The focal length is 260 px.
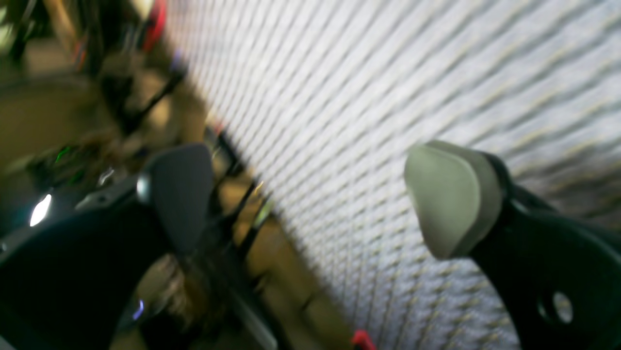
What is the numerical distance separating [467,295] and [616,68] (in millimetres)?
228

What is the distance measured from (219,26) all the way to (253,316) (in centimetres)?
58.2

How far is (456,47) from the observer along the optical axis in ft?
0.654

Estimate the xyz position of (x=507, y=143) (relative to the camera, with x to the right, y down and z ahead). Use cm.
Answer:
(14.6, -2.5, 19.8)

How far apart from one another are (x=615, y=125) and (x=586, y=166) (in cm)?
2.9

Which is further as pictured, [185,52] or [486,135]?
[185,52]

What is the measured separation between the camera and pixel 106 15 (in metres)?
0.592

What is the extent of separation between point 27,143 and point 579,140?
397.9 centimetres

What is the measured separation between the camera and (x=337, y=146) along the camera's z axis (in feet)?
1.066

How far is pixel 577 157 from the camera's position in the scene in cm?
17.3

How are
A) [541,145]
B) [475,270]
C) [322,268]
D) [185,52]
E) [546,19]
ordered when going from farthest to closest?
[185,52] → [322,268] → [475,270] → [541,145] → [546,19]

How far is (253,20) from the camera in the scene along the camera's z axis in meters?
0.354

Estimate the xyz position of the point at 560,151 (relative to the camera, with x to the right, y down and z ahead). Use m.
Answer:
(0.168, -0.017, 0.178)

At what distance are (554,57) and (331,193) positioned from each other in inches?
10.38

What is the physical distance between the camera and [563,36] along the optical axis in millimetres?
158

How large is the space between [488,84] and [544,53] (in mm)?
34

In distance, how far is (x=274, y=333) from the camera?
0.576 m

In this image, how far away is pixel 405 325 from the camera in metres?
0.372

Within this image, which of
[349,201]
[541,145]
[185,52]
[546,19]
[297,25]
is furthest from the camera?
[185,52]

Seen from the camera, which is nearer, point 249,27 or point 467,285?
point 467,285

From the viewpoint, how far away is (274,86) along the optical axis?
0.372m

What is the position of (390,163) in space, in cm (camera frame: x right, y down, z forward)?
(8.0, -1.5, 28.0)

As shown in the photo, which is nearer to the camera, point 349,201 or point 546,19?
point 546,19
